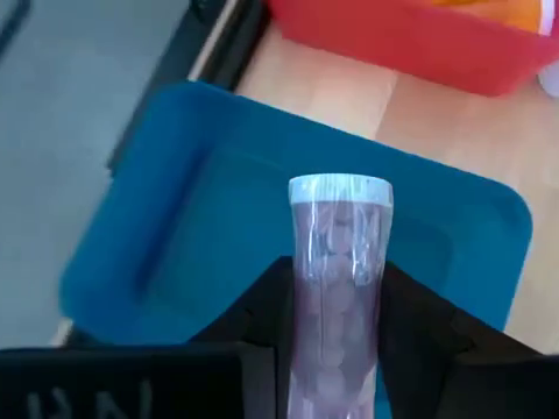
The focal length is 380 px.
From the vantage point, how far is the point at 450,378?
2.20 inches

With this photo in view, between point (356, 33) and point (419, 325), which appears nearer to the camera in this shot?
point (419, 325)

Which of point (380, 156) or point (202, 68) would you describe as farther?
point (202, 68)

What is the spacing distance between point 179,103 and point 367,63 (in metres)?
0.132

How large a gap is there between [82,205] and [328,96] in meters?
0.746

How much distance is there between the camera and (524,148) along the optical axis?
0.732ft

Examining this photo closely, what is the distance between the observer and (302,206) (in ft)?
0.285

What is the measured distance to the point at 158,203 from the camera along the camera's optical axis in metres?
0.214

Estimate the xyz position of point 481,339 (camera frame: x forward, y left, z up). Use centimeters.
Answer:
(6.0, -3.4, -2.2)

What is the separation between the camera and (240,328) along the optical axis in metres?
0.065

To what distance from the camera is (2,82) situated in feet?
3.194

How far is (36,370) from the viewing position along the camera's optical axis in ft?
0.116

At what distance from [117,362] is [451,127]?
244 mm

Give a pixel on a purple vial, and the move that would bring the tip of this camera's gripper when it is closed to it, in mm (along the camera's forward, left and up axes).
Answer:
(335, 279), offset (-27, 5, 5)

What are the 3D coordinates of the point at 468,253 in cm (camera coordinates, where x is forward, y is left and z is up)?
(20.2, -10.5, -2.4)

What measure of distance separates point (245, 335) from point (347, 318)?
0.028 m

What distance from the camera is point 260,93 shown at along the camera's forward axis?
25.7cm
